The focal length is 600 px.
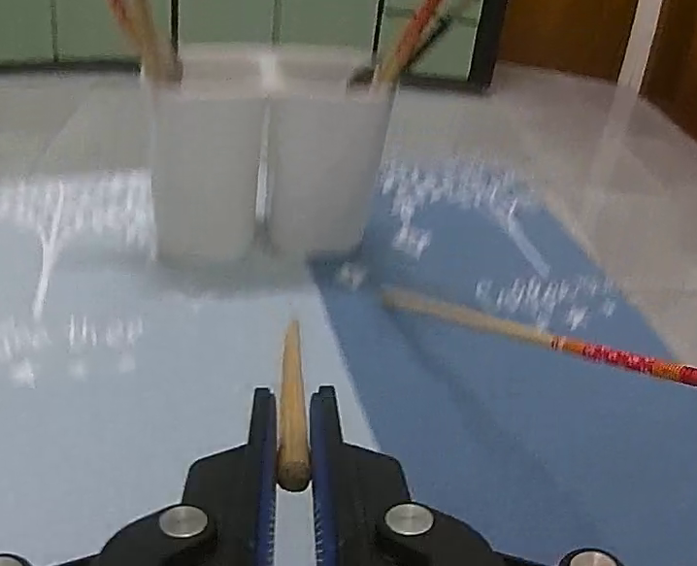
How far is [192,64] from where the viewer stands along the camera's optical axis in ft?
1.147

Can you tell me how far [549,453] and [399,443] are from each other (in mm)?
82

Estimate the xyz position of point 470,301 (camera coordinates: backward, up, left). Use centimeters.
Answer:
(-38.5, -1.2, -8.0)

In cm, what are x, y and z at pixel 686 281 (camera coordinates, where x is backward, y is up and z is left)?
(-140.2, -0.6, -90.2)

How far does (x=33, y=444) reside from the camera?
253 mm

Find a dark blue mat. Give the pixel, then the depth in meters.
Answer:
[535, 465], 0.288 meters

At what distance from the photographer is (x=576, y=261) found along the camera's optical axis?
0.438 m

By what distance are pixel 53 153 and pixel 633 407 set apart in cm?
158.2

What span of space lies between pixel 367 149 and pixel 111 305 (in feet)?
0.597

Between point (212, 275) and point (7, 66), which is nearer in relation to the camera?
point (212, 275)

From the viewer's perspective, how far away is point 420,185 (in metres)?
0.495

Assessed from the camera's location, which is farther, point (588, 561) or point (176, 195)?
point (176, 195)

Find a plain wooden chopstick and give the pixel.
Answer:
[289, 378]

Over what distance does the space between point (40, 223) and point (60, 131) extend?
142.0cm

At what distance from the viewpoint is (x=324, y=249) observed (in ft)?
1.312

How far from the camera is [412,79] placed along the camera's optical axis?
2.142 meters

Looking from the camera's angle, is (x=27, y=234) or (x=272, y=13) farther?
(x=272, y=13)

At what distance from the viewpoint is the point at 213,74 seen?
1.154 feet

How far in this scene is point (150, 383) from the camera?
0.297 metres
